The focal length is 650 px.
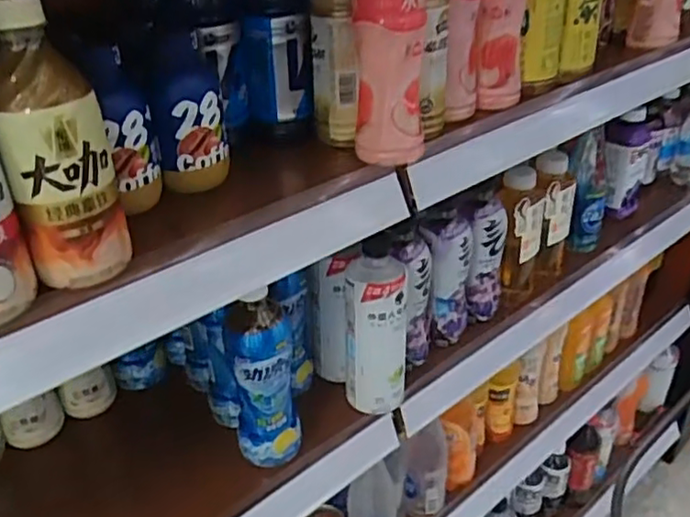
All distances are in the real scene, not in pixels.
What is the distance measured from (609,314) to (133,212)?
92.4 cm

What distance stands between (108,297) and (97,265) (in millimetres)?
25

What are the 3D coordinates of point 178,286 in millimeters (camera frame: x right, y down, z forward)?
(-117, 20, 448)

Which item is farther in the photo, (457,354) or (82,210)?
(457,354)

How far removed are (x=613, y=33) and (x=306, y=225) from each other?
2.046ft

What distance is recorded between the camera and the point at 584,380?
1.174 m

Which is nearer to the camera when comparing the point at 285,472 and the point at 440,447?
the point at 285,472

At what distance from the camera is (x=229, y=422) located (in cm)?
71.6

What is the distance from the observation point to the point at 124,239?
0.446 metres

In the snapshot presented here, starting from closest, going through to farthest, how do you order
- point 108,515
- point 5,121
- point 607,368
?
point 5,121 → point 108,515 → point 607,368

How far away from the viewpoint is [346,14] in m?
0.575

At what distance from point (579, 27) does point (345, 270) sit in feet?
1.252

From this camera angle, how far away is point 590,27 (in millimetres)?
745

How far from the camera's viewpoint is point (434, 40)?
1.947ft

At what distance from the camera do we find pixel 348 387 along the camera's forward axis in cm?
74.3

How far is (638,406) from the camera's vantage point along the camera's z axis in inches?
57.71

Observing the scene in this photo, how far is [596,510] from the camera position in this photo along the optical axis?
129.8 cm

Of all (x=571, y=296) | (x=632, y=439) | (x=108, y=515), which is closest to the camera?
(x=108, y=515)

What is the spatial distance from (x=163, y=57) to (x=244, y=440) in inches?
15.14

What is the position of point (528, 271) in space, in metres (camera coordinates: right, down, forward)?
(0.254, 0.018, 0.918)

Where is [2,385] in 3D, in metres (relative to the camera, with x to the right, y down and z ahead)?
(-0.212, 0.079, 0.389)

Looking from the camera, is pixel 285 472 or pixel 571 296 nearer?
pixel 285 472

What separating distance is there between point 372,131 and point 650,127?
2.230ft
